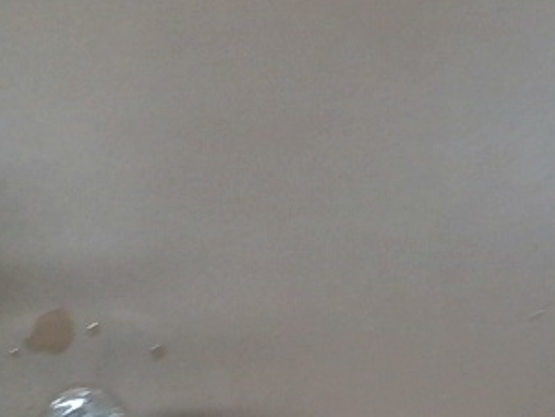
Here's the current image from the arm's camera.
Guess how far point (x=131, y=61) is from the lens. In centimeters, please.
55.3 cm.
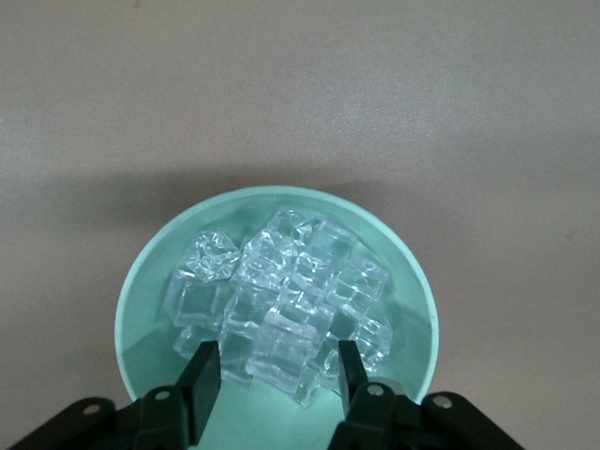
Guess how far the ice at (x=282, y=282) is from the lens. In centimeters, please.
17.4 cm.
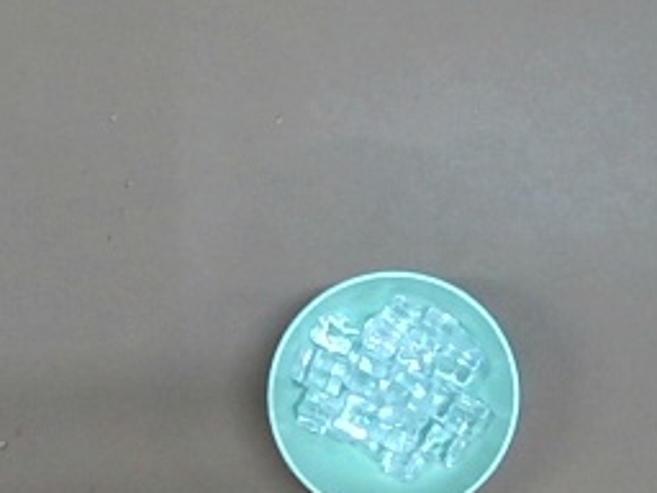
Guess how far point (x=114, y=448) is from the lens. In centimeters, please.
57.9 cm.
